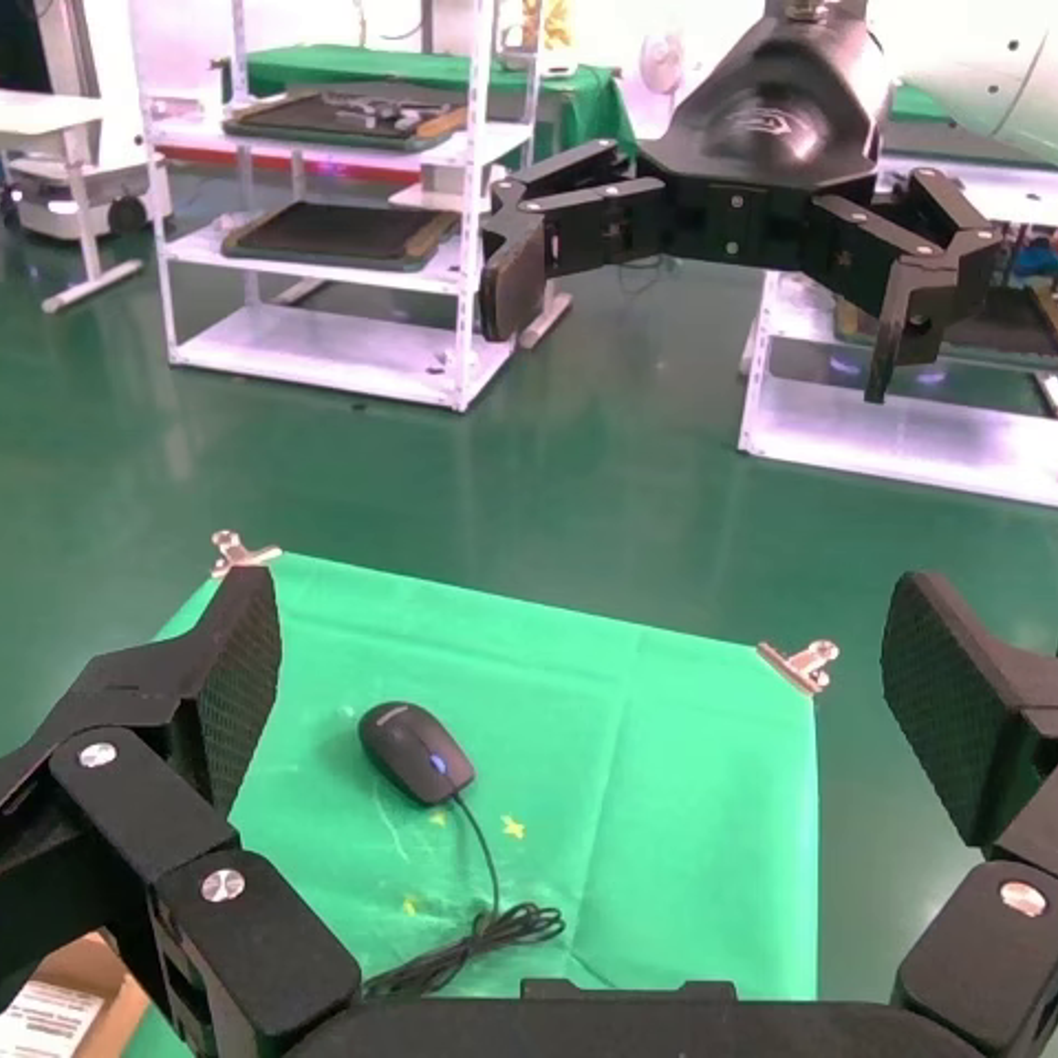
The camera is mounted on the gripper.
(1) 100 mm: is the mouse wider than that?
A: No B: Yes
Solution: A
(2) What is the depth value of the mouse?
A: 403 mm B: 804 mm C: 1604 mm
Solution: B
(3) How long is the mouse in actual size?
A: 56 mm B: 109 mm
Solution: B
